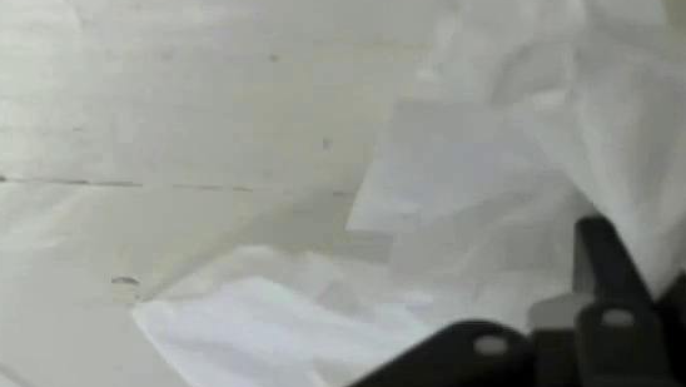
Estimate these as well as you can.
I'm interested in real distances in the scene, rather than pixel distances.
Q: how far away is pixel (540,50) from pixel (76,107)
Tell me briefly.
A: roughly 3.9 in
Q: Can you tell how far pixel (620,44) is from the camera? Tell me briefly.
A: It's about 5.7 in away.
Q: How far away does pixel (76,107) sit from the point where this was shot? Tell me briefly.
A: Pixel (76,107) sits about 7.8 in away.
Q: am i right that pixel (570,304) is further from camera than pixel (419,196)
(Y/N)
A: N.
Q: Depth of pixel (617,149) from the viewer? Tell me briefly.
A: The camera is 5.9 in from pixel (617,149).
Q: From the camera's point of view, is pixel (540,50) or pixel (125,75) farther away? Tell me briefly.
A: Pixel (125,75) lies farther out.
